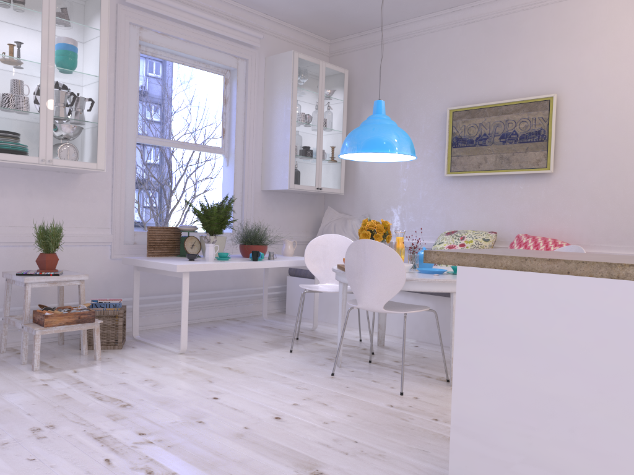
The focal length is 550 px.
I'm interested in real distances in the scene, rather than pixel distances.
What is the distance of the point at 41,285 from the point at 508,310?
287cm

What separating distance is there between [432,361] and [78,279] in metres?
2.43

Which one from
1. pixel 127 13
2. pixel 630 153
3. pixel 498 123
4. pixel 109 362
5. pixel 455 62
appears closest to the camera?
pixel 109 362

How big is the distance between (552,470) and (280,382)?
179 cm

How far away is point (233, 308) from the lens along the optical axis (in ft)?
17.2

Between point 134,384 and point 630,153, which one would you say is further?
point 630,153

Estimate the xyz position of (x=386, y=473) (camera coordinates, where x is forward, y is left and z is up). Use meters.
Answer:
(2.05, -0.26, -0.88)

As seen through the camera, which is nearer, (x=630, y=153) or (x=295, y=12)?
(x=630, y=153)

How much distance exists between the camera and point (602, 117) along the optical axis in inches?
166

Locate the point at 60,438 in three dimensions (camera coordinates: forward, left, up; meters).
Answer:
(2.27, 1.06, -0.83)

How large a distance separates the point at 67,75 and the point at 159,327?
2093 mm

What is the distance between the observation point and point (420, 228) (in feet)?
17.4

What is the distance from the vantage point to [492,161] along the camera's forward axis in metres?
4.75

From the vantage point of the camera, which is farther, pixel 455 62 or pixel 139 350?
pixel 455 62

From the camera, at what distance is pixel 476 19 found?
4.91 meters

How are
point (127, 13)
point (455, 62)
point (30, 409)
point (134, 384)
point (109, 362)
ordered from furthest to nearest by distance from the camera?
point (455, 62) → point (127, 13) → point (109, 362) → point (134, 384) → point (30, 409)

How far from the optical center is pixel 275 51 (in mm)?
5522

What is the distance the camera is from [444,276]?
3295 millimetres

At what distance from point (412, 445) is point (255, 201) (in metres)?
3.48

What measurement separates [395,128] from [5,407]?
9.18 ft

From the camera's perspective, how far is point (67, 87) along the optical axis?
12.0 feet

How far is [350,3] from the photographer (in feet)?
16.4

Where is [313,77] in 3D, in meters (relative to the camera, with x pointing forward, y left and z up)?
(5.38, 0.03, 1.57)
